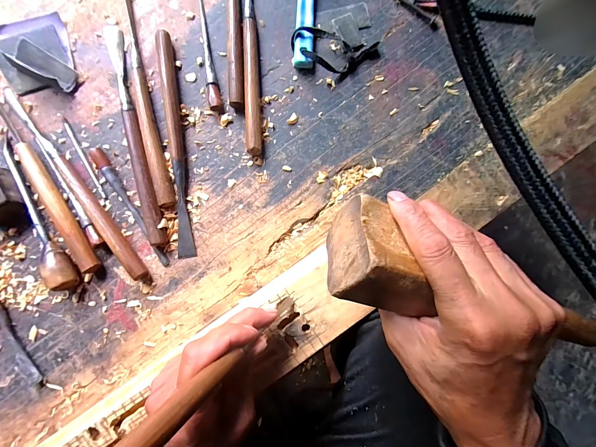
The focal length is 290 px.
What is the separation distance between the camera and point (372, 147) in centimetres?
33.4

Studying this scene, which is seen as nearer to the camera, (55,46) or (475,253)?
(475,253)

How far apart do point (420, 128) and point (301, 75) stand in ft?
0.506

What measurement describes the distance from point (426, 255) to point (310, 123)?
225mm

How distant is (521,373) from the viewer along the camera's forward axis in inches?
6.52

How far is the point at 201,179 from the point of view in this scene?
329 mm

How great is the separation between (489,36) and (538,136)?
0.441 ft

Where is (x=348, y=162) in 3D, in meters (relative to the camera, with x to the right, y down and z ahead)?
(0.059, -0.071, 0.333)

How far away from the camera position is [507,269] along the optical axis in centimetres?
18.5

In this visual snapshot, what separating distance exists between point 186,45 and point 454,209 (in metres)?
0.368

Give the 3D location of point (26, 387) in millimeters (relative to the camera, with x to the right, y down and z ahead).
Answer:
(-292, 176, 309)

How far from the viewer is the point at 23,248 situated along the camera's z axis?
323mm

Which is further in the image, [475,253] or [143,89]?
[143,89]

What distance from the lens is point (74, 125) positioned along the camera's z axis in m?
0.331

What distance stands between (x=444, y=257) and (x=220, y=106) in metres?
0.283

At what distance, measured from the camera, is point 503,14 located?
1.129 feet

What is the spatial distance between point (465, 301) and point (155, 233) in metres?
0.289

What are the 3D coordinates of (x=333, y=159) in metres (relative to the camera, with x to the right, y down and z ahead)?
(0.041, -0.074, 0.333)

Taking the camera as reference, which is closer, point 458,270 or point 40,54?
point 458,270

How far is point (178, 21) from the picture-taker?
0.342 m

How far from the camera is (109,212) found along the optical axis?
12.79 inches
